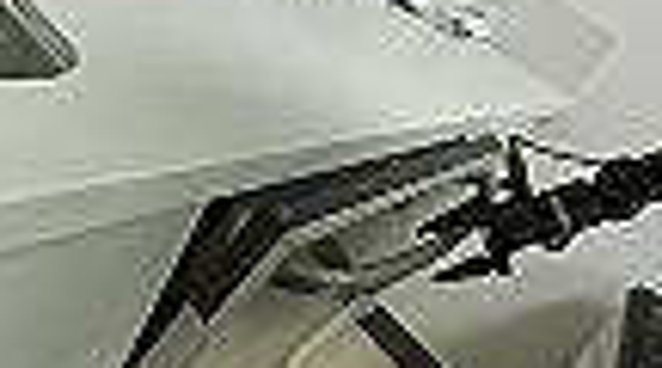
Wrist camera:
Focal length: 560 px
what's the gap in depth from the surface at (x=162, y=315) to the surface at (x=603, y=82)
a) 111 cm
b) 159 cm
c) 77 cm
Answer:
c)
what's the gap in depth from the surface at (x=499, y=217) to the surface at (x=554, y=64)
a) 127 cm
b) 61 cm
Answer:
b)
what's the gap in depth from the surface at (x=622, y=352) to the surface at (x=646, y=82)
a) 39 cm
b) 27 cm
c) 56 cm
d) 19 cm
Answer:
b)
